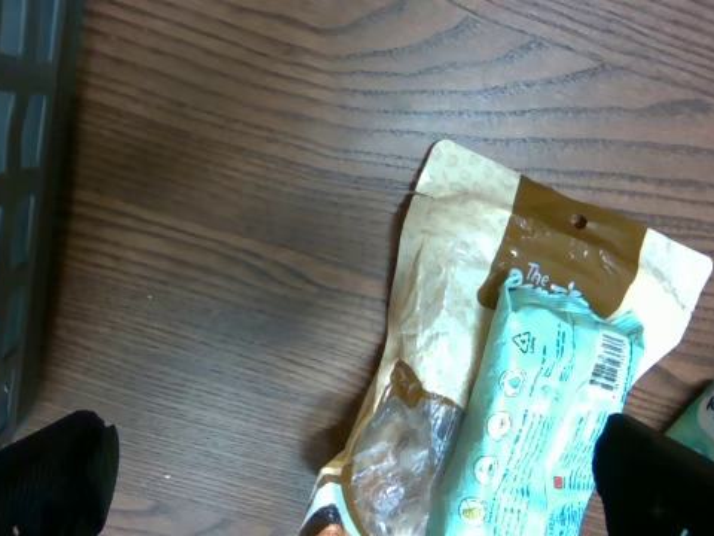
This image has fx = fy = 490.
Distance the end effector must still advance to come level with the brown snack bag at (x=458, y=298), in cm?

11.4 centimeters

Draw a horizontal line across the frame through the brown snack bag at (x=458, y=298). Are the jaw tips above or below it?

Below

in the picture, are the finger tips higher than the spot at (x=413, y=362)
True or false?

False

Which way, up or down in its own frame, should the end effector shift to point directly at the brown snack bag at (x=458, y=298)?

Down

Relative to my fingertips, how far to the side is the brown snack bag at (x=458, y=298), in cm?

Right by 5.3 centimeters

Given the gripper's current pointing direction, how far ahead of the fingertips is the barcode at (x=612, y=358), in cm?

10.4 centimeters

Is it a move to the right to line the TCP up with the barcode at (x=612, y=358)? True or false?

True

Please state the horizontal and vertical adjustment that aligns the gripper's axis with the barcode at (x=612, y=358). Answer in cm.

Right by 12.1 centimeters; down by 5.7 centimeters

